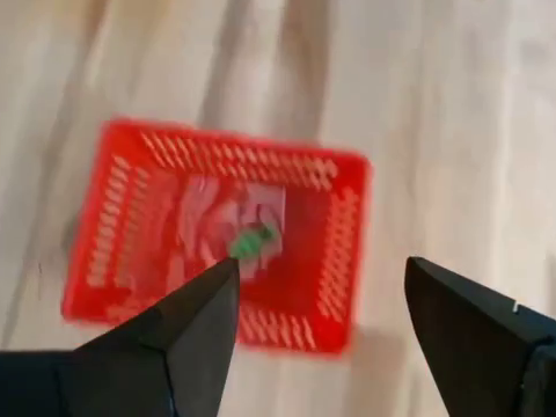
**Question:** Could you check if pixel (514,41) is closer to the camera than 12 cm? Return a boolean.
**Answer:** False

**Question:** Could you check if pixel (220,361) is closer to the camera than 20 cm? Return a boolean.
**Answer:** True

**Question:** Could you check if pixel (216,272) is closer to the camera than 17 cm? Return a boolean.
**Answer:** True

